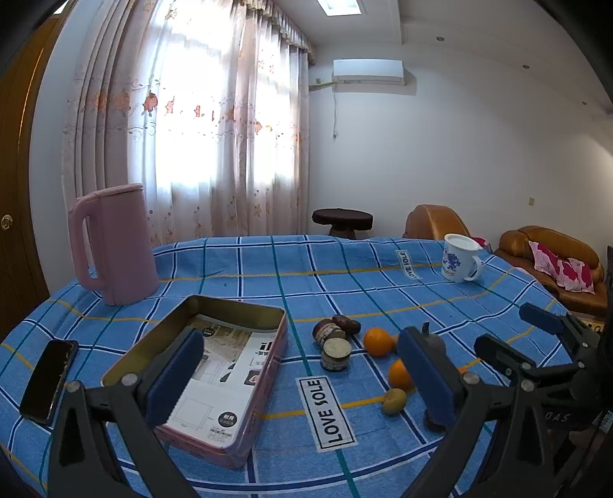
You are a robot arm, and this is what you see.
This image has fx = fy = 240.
Along the viewing direction, how far away is point (257, 344)?
0.290 meters.
Along the viewing direction, how far away is point (289, 233)?
2.365 meters.
Along the viewing direction, how far away is point (149, 412)?
0.054 meters.
Along the viewing direction, how far away is point (275, 435)?
0.171 meters.
Along the viewing direction, how far away is point (319, 262)?
0.511 meters.
Along the viewing direction, how far away is point (494, 236)?
2.053 meters.
Quick one: depth of point (287, 203)?
2.258 meters.
